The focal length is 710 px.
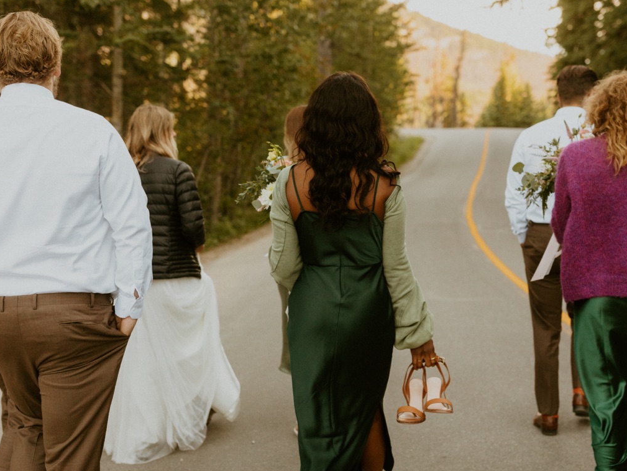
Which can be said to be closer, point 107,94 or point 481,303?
point 481,303

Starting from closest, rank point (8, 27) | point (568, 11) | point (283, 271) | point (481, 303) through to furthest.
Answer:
point (8, 27)
point (283, 271)
point (481, 303)
point (568, 11)

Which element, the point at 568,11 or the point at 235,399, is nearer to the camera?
the point at 235,399

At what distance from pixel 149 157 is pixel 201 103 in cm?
1179

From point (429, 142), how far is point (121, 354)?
1680 inches

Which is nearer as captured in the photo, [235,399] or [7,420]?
[7,420]

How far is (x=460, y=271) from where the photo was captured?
11.3 meters

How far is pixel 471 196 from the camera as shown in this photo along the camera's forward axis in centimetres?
2261

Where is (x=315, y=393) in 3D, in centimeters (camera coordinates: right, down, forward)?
(1, 74, 332)

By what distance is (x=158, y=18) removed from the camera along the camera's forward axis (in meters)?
14.7

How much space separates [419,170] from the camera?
104ft

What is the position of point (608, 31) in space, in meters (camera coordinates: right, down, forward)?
(10.11, -6.97, 24.23)

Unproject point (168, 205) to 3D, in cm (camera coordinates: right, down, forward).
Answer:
(-97, -20, 487)

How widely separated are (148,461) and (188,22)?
1261cm

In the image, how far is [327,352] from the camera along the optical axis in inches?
130

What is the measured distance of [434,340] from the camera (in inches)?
292

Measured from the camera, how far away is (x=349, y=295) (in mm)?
3296

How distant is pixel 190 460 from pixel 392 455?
1432 mm

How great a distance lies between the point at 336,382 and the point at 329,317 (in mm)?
312

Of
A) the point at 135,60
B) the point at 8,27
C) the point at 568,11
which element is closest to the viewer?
the point at 8,27

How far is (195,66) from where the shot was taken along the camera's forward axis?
1533cm

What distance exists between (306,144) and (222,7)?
12784mm

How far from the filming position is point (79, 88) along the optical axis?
1493 centimetres
